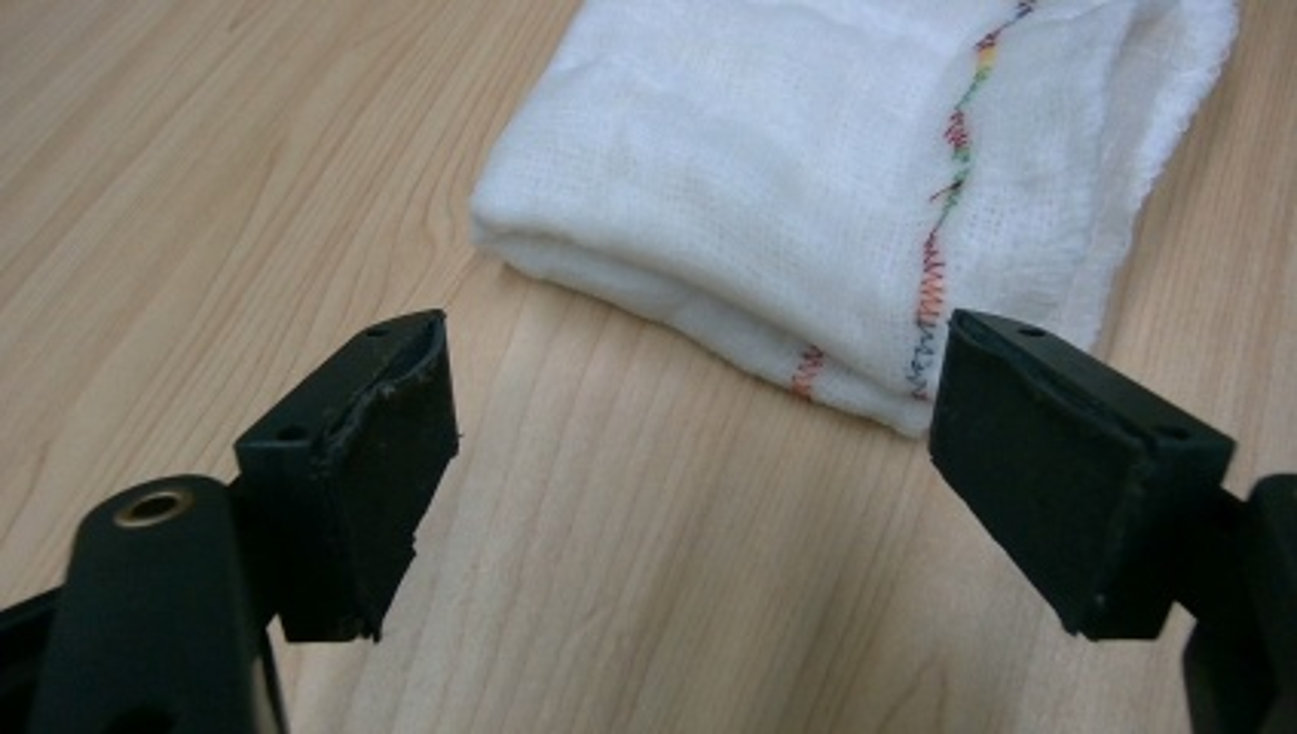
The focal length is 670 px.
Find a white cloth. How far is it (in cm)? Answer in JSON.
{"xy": [802, 172], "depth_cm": 14.0}
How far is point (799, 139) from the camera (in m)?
0.144
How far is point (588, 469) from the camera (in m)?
0.152
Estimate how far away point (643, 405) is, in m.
0.156
